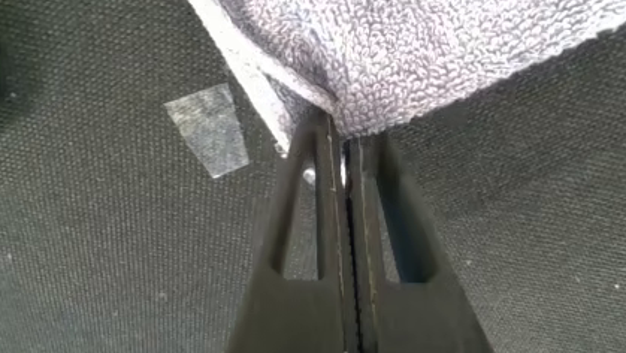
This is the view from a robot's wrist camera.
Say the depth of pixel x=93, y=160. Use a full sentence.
In camera coordinates, pixel x=93, y=160 has a depth of 0.150 metres.
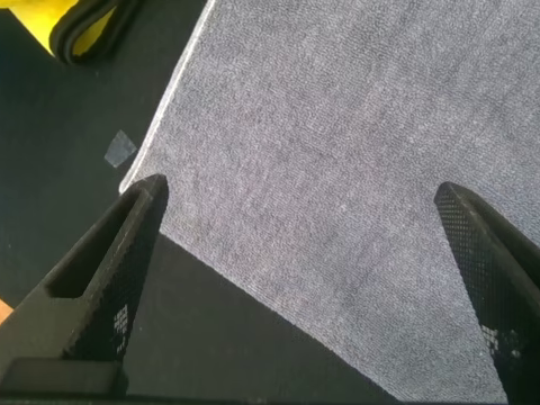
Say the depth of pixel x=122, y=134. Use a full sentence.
In camera coordinates, pixel x=122, y=134 has a depth of 0.280 metres.
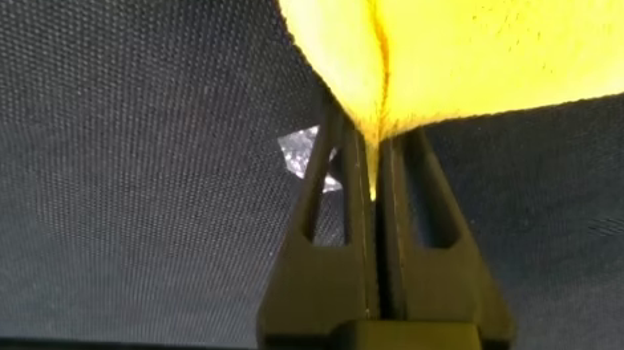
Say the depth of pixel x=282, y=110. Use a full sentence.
In camera coordinates, pixel x=282, y=110 has a depth of 0.124 metres.
